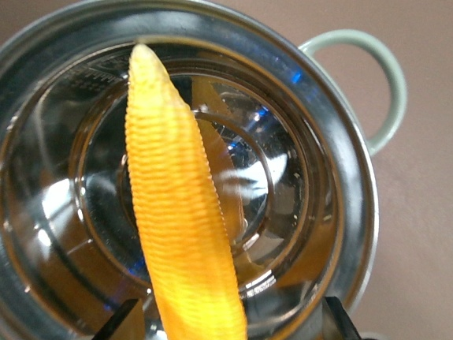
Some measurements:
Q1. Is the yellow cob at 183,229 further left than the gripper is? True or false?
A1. True

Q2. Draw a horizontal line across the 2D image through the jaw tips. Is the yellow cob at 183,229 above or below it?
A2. Above

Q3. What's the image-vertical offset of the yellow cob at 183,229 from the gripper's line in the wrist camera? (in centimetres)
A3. up: 3.4

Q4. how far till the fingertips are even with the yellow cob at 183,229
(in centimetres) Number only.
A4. 2.4

